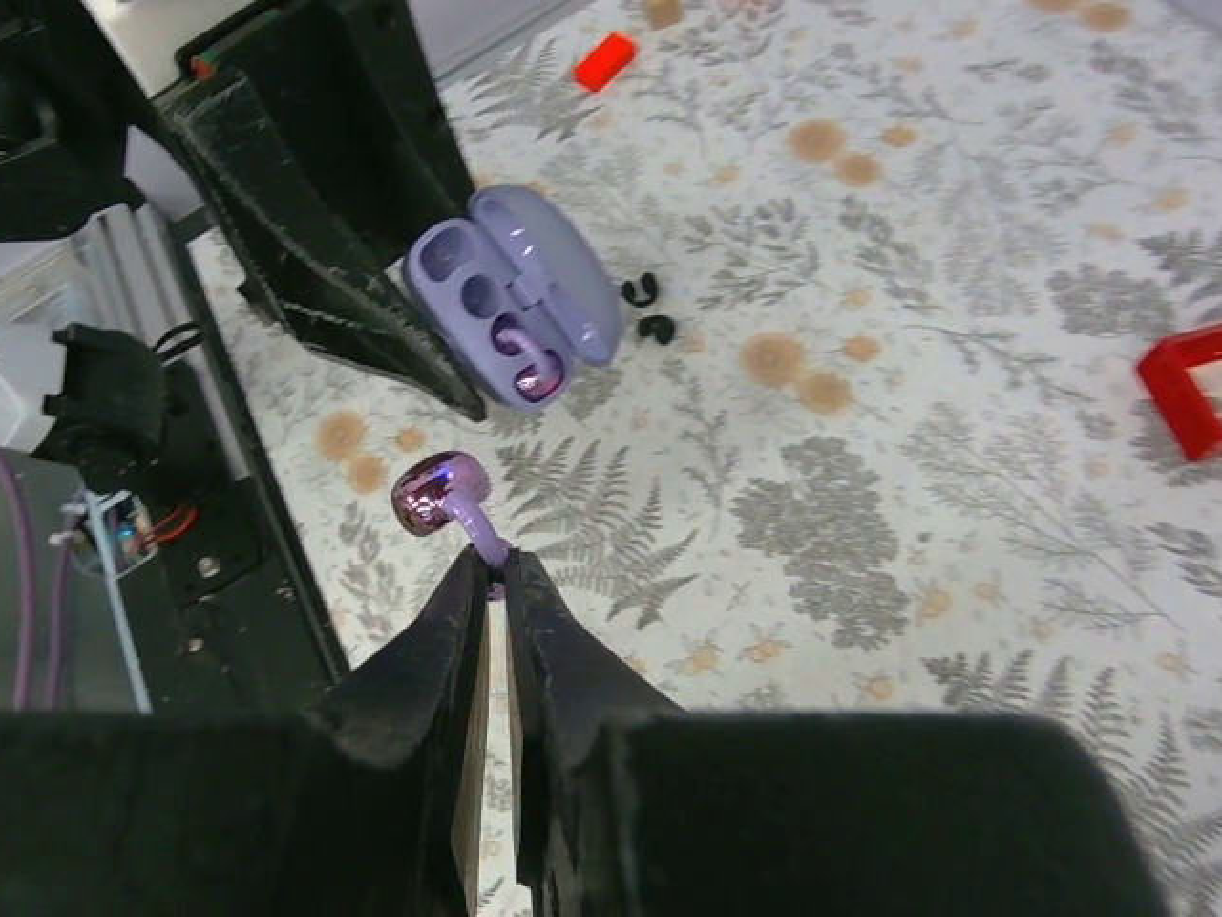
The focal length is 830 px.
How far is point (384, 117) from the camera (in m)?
0.251
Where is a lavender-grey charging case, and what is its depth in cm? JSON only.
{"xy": [503, 268], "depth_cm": 24.3}
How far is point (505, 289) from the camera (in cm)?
24.4
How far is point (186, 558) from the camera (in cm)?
58.8
